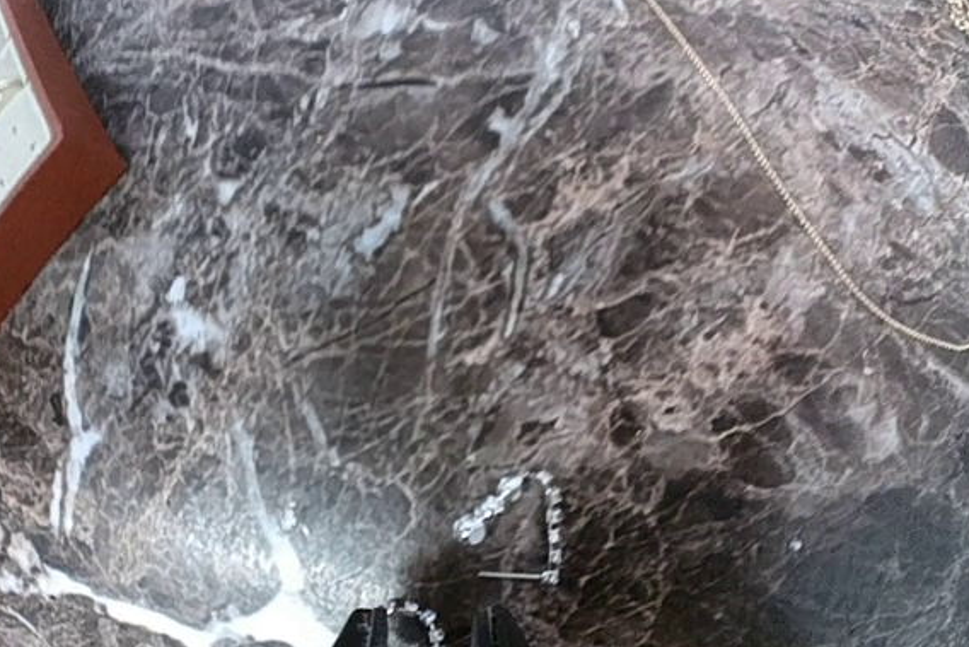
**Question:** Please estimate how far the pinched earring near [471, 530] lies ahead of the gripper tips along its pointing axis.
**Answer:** 1.4 cm

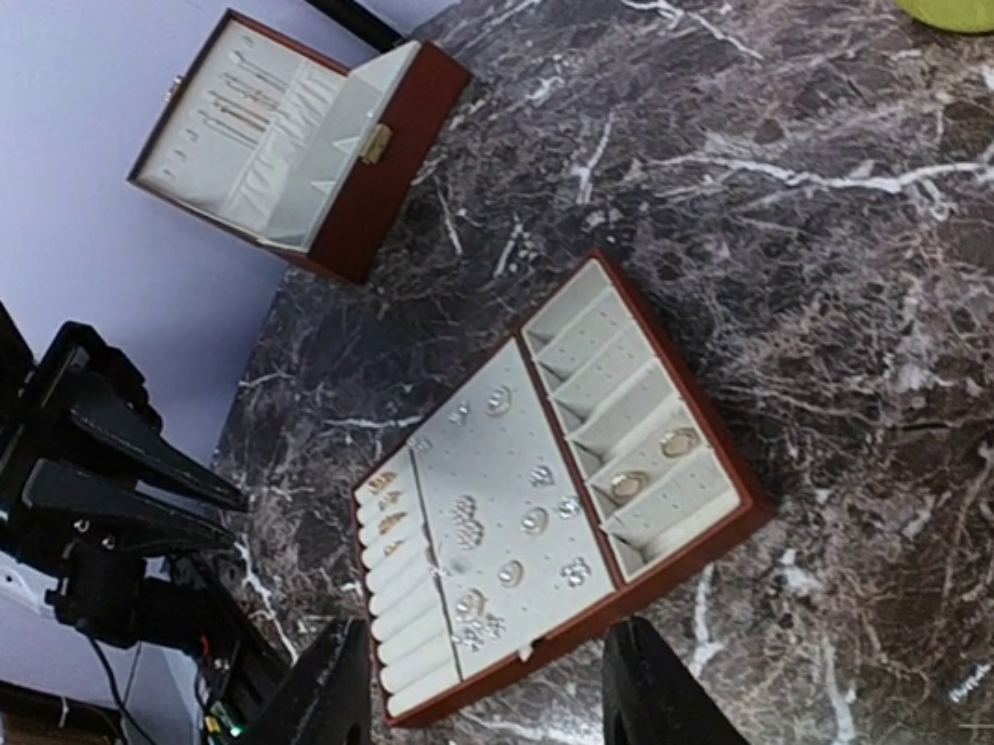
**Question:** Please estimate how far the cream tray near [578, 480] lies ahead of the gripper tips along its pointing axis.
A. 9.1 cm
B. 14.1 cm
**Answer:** B.

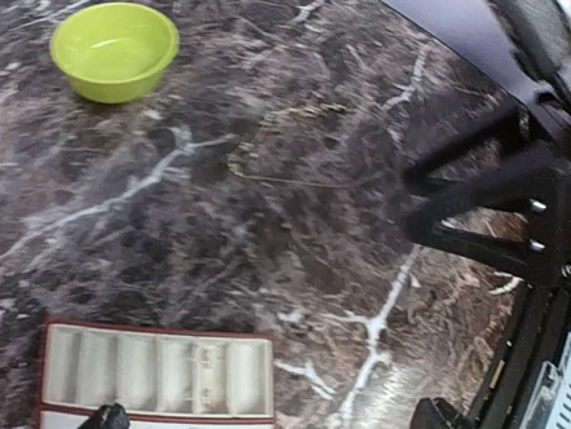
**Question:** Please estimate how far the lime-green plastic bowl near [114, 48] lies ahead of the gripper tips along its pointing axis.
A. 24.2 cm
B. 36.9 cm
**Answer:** B.

